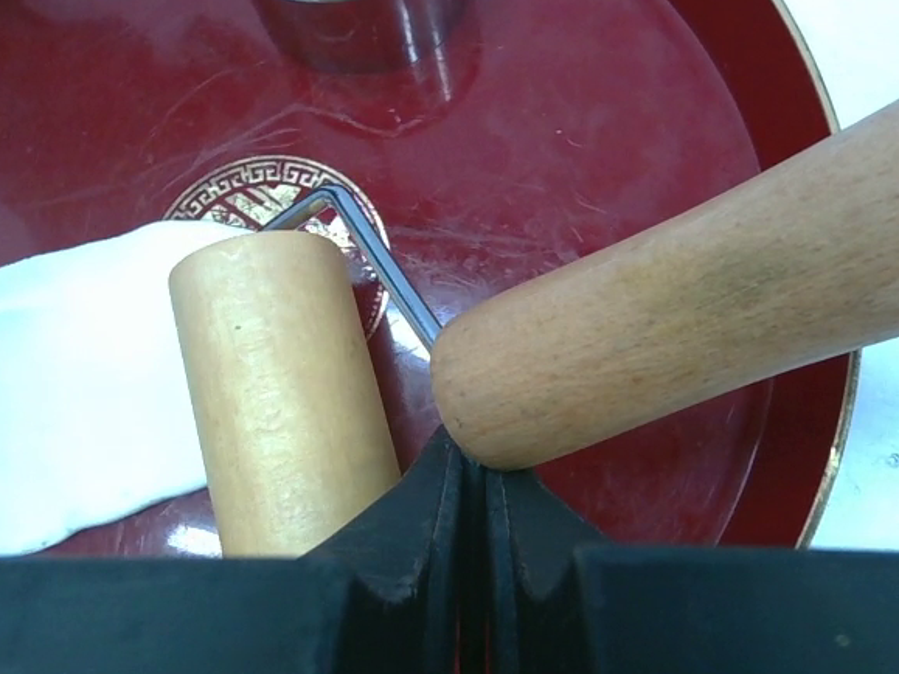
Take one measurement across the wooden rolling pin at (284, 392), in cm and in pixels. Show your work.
Actual size ~ 3.8 cm
Endpoints: (194, 412), (373, 374)
Apparent size = sqrt((373 - 194)**2 + (412 - 374)**2) = 183 px
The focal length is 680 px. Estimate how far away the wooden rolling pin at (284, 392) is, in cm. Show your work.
Distance = focal length * actual size / apparent size = 680 * 3.8 / 183 = 14.1 cm
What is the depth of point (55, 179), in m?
0.200
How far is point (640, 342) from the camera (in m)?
0.093
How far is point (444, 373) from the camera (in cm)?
10.8
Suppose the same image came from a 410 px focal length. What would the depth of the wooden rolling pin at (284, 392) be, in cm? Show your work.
Distance = focal length * actual size / apparent size = 410 * 3.8 / 183 = 8.5 cm
